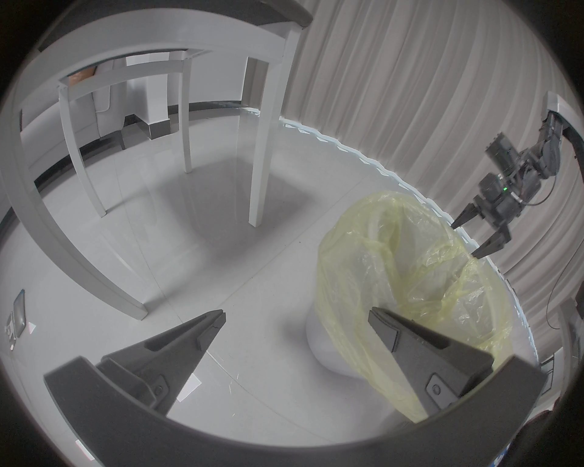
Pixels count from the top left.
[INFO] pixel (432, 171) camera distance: 89.9 cm
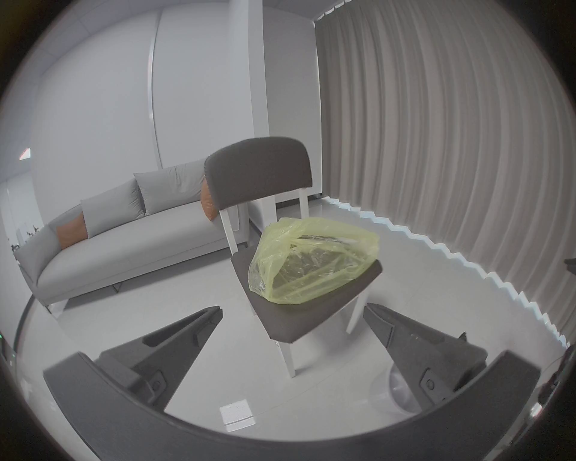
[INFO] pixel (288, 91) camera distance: 150.0 cm
